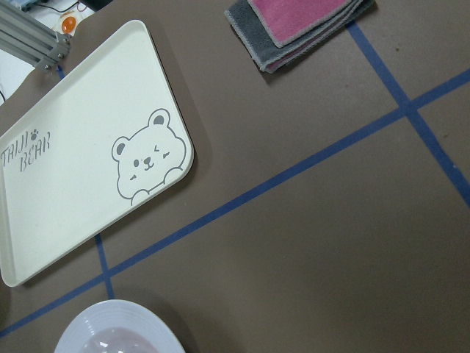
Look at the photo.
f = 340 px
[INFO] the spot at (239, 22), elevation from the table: 0.016 metres.
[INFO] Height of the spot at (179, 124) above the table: 0.000 metres.
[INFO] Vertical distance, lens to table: 0.322 metres.
